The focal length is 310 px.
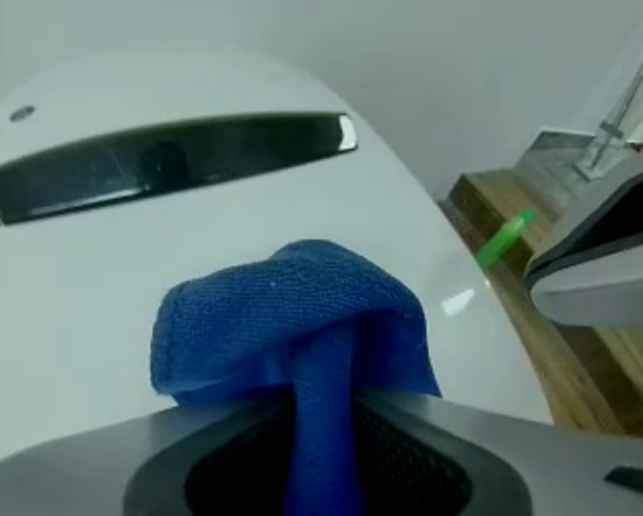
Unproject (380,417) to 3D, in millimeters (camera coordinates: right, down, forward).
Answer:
(17, 46, 84)

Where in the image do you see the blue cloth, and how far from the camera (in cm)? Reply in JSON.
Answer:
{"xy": [293, 312], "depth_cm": 9.4}

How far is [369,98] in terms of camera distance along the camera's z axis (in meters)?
0.526

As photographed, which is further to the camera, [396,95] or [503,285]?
[503,285]

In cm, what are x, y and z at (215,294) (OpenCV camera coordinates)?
(-3.2, 1.1, 9.2)

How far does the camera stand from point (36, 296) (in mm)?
140

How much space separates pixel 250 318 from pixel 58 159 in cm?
18.4

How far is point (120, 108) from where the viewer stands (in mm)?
195

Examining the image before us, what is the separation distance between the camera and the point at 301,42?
0.384m

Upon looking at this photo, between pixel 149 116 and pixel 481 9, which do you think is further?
pixel 481 9

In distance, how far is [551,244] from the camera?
125 mm

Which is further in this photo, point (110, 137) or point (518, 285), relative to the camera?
point (518, 285)

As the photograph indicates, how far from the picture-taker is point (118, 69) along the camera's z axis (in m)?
0.234

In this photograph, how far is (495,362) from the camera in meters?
0.231

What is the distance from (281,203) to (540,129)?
1138 millimetres

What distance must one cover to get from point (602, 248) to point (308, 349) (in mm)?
120

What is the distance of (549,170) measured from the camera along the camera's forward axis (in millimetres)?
1011

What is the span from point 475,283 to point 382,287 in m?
0.196
